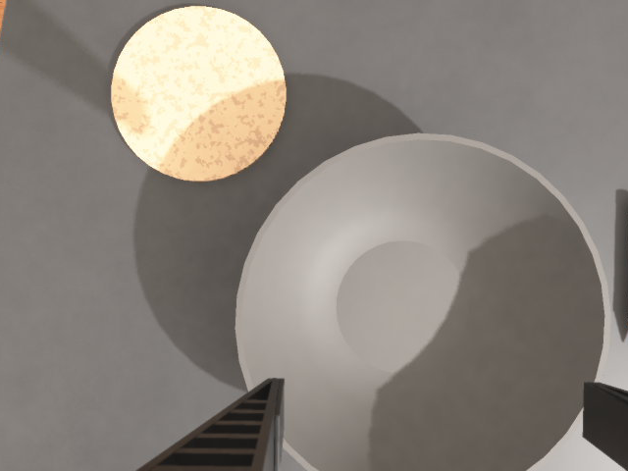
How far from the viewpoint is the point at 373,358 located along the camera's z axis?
1.001 ft

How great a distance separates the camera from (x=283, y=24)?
30.6 centimetres

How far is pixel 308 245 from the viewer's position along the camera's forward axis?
0.946ft

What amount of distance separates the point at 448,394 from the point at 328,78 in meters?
0.191

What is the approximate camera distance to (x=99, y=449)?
0.304 metres

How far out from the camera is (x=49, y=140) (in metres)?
0.301

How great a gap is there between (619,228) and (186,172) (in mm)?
251

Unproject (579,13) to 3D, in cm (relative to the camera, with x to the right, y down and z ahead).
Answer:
(15.3, -12.8, 31.2)

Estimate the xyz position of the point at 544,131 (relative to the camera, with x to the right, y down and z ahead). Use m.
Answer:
(0.133, -0.060, 0.312)

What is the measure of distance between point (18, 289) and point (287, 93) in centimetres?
19.0

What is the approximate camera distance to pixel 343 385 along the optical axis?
0.298 metres

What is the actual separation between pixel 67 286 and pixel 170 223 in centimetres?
6.9

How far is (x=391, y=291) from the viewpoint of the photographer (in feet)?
1.001

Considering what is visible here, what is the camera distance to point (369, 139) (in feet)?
1.012

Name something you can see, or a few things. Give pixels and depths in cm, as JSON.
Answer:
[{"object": "bowl", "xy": [424, 310], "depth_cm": 30.6}, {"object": "coaster", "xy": [198, 93], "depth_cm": 30.0}]

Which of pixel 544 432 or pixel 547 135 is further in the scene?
pixel 547 135
